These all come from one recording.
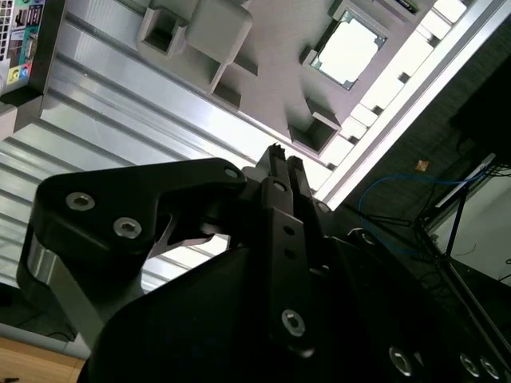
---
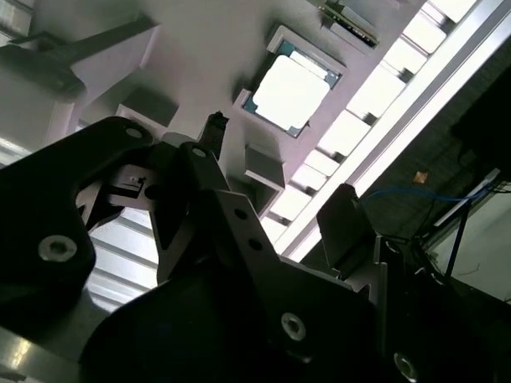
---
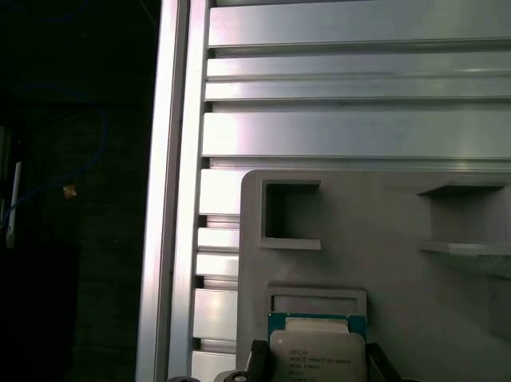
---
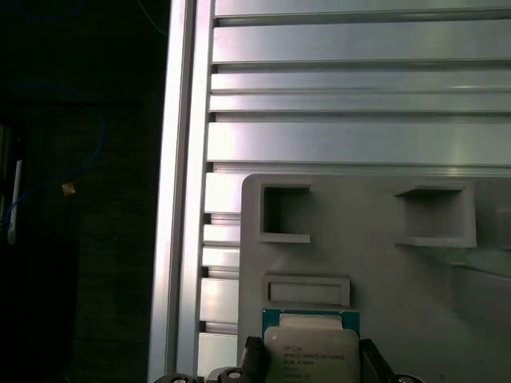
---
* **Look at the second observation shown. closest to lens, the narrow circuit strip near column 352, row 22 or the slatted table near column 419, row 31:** narrow circuit strip
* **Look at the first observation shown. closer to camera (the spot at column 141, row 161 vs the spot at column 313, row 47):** spot at column 313, row 47
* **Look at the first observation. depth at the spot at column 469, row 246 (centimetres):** 135.3
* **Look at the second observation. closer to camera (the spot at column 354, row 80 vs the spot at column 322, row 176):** spot at column 354, row 80
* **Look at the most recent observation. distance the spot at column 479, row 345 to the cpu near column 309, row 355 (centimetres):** 15.1
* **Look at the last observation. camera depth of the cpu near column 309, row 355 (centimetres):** 11.9
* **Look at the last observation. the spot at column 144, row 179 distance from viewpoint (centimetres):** 111.1
